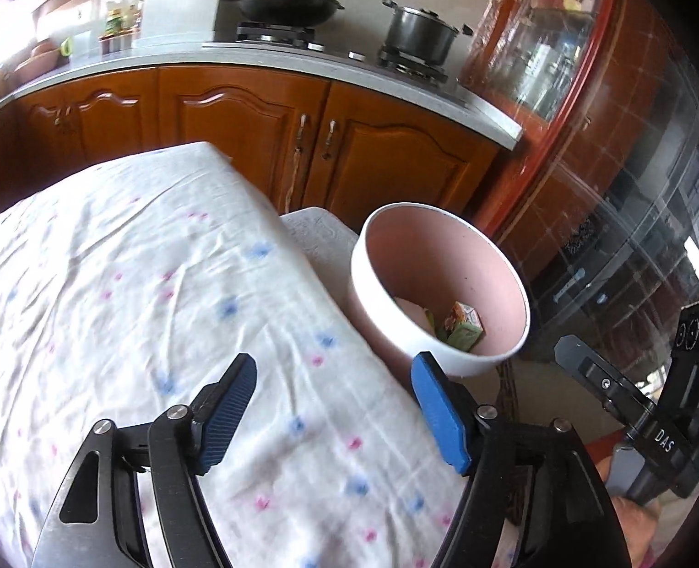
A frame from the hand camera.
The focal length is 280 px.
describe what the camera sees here A two-jawed black gripper with blue pads is over a white cloth with pink and blue spots, with a round bin to the right and a kitchen counter with pots behind.
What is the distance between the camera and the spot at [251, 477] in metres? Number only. 0.125
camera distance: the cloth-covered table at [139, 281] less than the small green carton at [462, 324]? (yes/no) Yes
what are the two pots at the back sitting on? They're sitting on the stove burners.
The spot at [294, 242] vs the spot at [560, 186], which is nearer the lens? spot at [294, 242]
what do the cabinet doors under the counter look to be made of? They look like reddish-brown wood.
